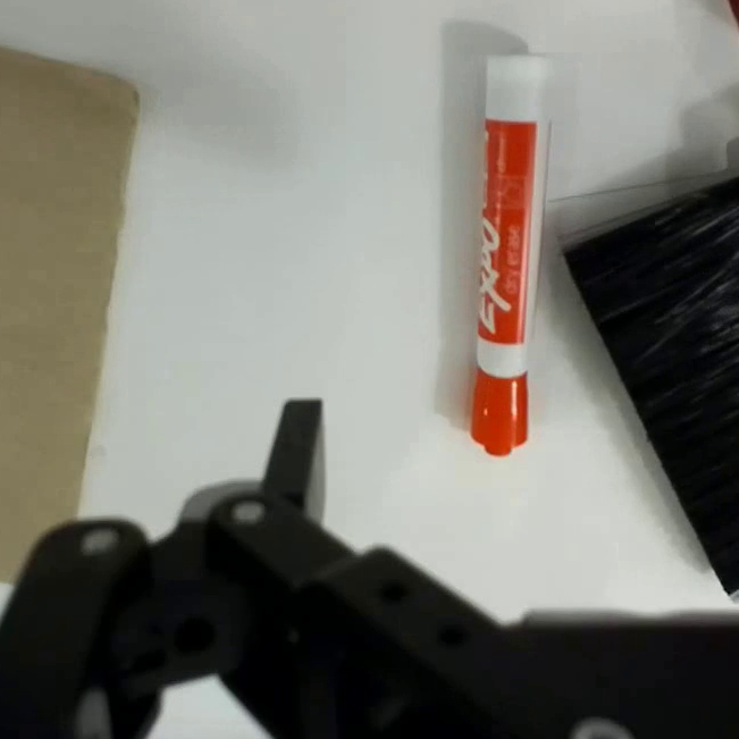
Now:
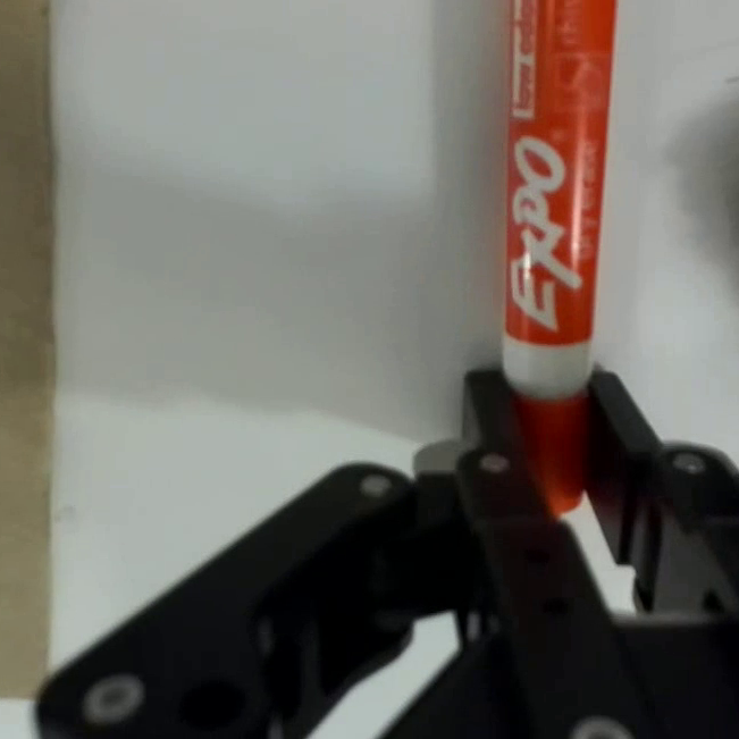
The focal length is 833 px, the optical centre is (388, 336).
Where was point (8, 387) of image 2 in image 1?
[71, 361]
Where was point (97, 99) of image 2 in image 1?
[159, 177]
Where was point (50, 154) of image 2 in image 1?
[123, 210]
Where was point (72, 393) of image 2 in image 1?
[116, 367]
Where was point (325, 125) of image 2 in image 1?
[306, 205]
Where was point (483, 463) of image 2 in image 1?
on the gripper
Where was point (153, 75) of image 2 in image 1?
[199, 166]
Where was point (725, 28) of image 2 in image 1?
[551, 169]
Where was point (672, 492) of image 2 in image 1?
on the gripper
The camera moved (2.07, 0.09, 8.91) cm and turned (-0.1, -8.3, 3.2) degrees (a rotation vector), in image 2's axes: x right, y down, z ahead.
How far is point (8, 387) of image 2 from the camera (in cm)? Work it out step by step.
Match in image 1: (71, 361)
Lens distortion: small
Without the rotation = (71, 361) rotated by (0.1, 8.3, -3.2) degrees = (204, 372)
Parallax in x = 204 - 8 = 196 px
Pixels from centre = 204 - 388 = -184 px
Depth = (focal length · move right - pixels from centre · move ahead) / parallax = (833 · 2.07 - (-184) · 8.91) / 196 = (1724.31 - (-1639.44)) / 196 = 3363.75 / 196 = 17.2 cm
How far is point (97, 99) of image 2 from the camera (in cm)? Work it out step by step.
Match in image 1: (159, 177)
Lens distortion: small
Without the rotation = (159, 177) rotated by (0.1, 8.3, -3.2) degrees = (276, 189)
Parallax in x = 276 - 97 = 179 px
Pixels from centre = 276 - 388 = -112 px
Depth = (focal length · move right - pixels from centre · move ahead) / parallax = (833 · 2.07 - (-112) · 8.91) / 179 = (1724.31 - (-997.92)) / 179 = 2722.23 / 179 = 15.2 cm
